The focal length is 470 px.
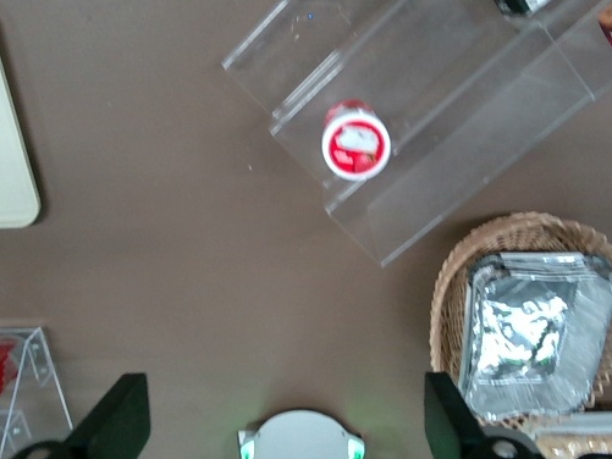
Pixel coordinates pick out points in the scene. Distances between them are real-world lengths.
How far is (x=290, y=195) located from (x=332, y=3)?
8.80 inches

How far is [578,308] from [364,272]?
0.26 m

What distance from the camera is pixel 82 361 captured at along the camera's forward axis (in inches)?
27.31

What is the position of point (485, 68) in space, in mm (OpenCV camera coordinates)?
(198, -177, 506)

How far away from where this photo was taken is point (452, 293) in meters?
0.58

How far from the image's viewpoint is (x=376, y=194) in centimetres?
57.3

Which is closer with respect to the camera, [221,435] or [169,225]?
[169,225]

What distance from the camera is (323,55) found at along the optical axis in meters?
0.51

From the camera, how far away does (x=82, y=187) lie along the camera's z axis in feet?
1.92

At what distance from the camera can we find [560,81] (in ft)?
1.62

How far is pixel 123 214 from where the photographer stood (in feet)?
1.96

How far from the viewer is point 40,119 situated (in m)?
0.55

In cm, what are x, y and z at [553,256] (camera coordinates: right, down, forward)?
(28.0, 3.1, 52.4)

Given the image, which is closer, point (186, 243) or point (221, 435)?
point (186, 243)

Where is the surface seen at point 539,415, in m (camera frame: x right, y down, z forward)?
(0.311, 0.248, 0.622)

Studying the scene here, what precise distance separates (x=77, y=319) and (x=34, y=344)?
7.4 centimetres

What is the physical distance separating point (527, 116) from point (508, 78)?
0.160 feet

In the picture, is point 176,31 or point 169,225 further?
point 169,225

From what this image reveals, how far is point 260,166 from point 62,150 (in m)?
0.24

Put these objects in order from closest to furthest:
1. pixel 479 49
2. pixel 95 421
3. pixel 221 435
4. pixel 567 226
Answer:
1. pixel 95 421
2. pixel 479 49
3. pixel 567 226
4. pixel 221 435

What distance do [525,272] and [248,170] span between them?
0.34 meters

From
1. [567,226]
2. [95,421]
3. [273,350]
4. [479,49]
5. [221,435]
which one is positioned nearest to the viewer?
[95,421]

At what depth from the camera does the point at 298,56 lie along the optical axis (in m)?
0.51
